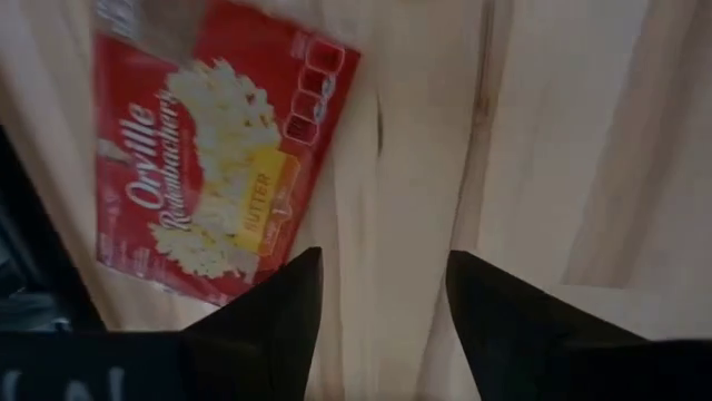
The separation between the fingertips and the popcorn bag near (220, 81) measures 10 centimeters.
